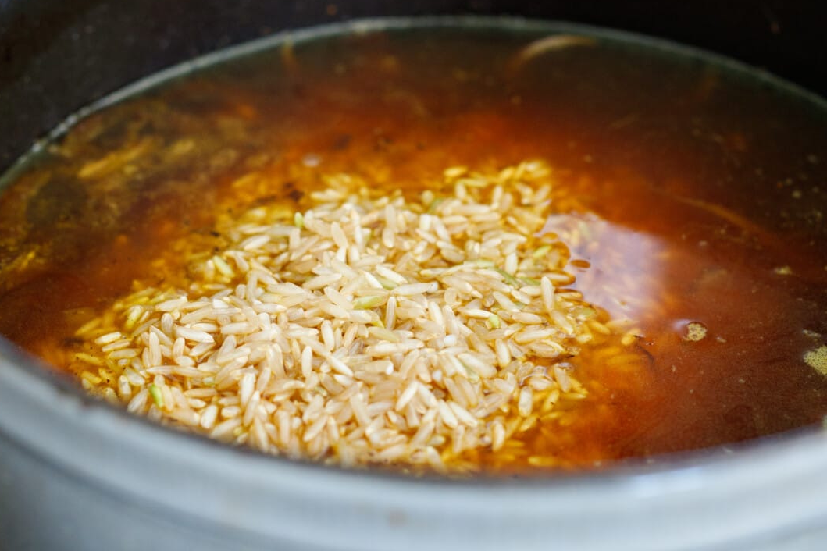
In the real world, the longest dimension of the pile of rice is about 15 cm.
